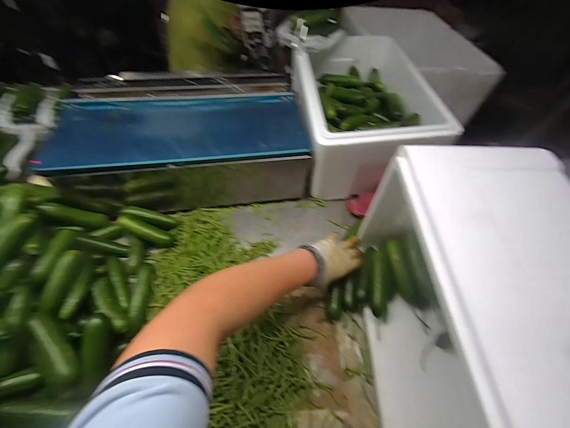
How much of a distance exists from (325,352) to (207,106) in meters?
0.55

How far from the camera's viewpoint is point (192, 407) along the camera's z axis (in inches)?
7.22

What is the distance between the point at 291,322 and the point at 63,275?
39.9cm

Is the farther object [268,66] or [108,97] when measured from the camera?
[268,66]

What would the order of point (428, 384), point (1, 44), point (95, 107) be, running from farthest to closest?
point (1, 44) → point (95, 107) → point (428, 384)

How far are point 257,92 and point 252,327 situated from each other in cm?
51.8

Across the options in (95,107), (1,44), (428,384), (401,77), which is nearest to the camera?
(428,384)

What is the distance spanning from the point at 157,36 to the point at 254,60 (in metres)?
0.70

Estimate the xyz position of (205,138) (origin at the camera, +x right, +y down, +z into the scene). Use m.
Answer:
(-0.159, -0.151, 0.501)

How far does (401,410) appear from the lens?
0.40 m

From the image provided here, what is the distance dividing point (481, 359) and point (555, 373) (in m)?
0.20

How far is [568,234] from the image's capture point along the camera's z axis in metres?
0.30

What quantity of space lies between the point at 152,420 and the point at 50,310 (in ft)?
1.26

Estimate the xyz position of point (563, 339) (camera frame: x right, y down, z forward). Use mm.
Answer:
(325, 146, 293)

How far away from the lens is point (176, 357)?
0.20 m

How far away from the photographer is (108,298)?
1.405 ft

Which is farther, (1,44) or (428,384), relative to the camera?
(1,44)

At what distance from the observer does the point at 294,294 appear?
1.690 feet

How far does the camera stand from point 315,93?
0.56 m

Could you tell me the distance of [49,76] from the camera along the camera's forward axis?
1.08 metres

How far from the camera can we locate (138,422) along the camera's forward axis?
0.498 feet

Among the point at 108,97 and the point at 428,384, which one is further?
the point at 108,97

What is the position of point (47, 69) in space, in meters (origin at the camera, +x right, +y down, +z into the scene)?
(-1.006, -0.610, 1.063)
